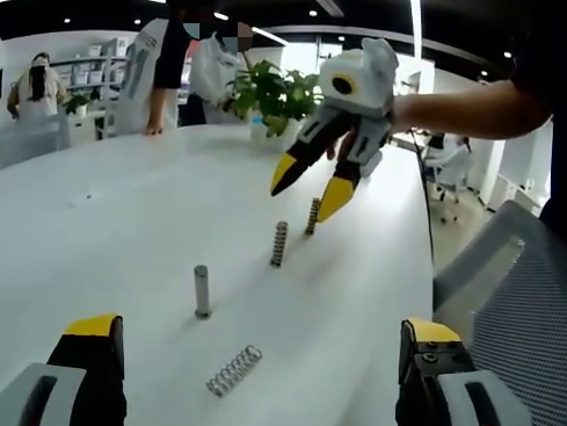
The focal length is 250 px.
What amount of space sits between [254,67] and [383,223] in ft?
2.254

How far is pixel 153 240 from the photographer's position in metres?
0.298

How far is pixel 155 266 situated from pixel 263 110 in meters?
0.638

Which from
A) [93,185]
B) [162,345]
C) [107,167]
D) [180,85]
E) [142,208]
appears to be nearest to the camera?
[162,345]

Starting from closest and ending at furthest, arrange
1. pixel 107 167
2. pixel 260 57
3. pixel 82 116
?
pixel 107 167 → pixel 82 116 → pixel 260 57

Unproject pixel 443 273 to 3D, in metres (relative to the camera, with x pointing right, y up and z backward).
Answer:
(0.238, -0.089, -0.298)

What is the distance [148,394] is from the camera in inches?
4.93

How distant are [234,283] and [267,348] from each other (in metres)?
0.089

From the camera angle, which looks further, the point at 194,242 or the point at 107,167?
the point at 107,167

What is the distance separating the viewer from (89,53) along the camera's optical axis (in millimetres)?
2699

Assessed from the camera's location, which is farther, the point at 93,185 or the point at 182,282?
the point at 93,185

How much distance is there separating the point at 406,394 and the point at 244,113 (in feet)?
2.914

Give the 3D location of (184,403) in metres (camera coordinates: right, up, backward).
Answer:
(-0.069, -0.141, -0.128)

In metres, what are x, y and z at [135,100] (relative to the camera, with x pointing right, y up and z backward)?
(-0.665, 0.511, -0.873)

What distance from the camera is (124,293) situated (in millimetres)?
208

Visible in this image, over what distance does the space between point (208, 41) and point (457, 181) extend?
9.267ft

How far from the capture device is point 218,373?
15.8 cm

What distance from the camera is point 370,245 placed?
14.53 inches

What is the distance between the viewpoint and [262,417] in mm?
131

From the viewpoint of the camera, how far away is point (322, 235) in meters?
0.379

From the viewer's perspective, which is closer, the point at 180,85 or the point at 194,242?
the point at 194,242

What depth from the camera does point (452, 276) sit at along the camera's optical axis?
0.916 feet

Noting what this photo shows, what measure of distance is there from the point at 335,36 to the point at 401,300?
5.369m
